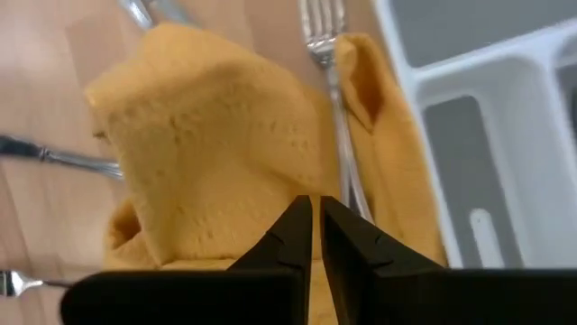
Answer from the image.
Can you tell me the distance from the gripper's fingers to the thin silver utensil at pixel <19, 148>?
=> 10.5 inches
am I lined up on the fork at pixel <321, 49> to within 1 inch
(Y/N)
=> N
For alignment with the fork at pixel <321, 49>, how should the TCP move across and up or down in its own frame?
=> Right by 0.5 inches, then up by 2.3 inches
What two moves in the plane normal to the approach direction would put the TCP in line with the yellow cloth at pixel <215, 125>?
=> Left by 1.7 inches, then up by 0.9 inches
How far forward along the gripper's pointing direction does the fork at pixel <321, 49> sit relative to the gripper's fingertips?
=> 4.3 inches
